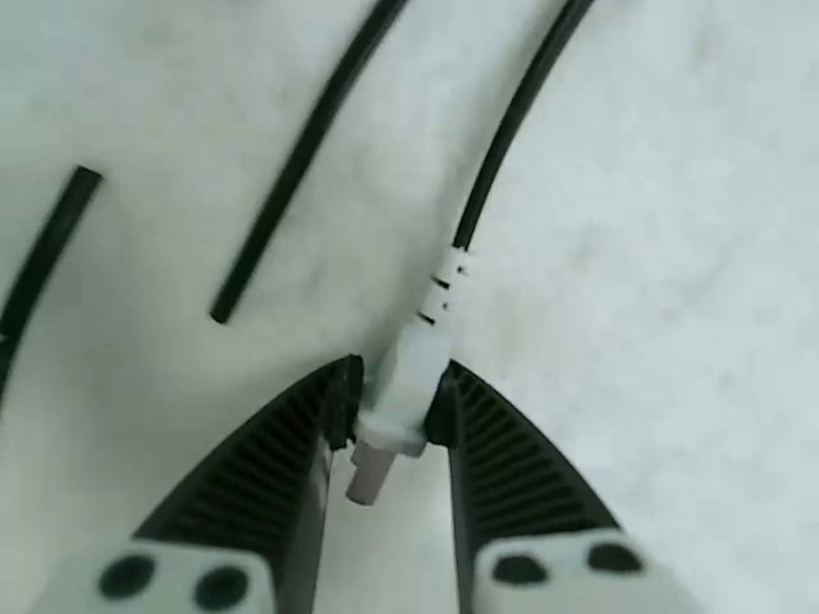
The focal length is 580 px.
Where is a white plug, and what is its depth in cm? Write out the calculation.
Pixel: (399, 395)
Edges: (371, 503), (436, 272)
Apparent size = sqrt((436 - 371)**2 + (503 - 272)**2) = 240 px
Physical size ~ 5.4 cm
Depth = focal length * physical size / apparent size = 580 * 5.4 / 240 = 13.1 cm
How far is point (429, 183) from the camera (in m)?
0.13
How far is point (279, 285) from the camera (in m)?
0.13
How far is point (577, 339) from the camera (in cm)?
13.6
